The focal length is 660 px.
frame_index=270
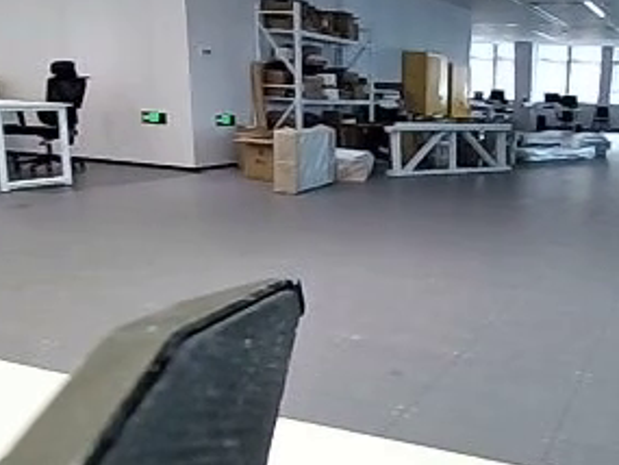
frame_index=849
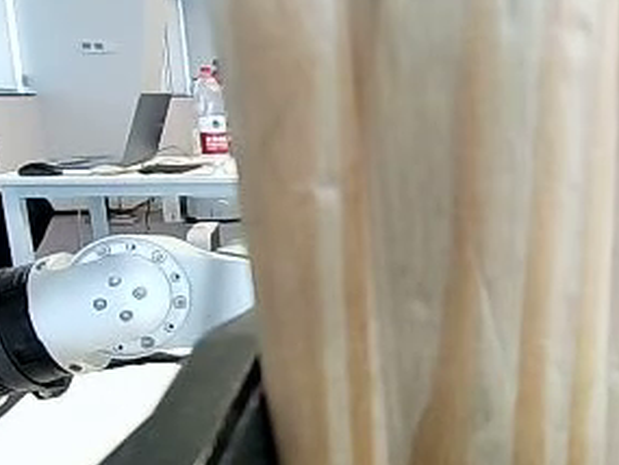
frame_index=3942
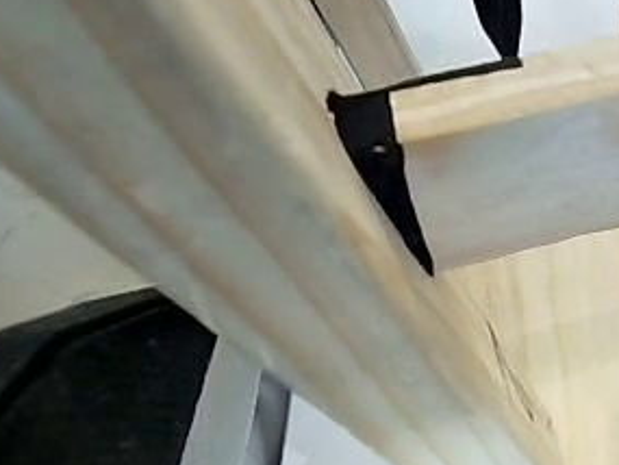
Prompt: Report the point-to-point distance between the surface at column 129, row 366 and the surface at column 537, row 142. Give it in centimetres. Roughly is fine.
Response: 5

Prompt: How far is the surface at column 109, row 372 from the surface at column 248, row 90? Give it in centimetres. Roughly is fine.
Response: 4

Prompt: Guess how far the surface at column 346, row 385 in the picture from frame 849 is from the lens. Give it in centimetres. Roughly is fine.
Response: 6

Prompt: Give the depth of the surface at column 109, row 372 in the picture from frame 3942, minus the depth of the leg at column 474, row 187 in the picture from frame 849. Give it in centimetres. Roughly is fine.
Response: 2

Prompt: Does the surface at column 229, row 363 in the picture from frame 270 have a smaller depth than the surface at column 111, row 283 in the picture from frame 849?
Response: Yes

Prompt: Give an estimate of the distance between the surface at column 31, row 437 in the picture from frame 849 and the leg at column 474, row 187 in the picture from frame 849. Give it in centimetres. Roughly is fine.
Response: 62

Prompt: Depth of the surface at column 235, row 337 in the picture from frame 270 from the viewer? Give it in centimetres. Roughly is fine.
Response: 9

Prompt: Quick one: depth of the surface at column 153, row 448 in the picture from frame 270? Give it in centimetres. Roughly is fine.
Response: 7

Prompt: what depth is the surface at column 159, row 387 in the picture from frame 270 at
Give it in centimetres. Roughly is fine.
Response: 7

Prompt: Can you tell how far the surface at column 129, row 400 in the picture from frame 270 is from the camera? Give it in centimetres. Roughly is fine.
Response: 7

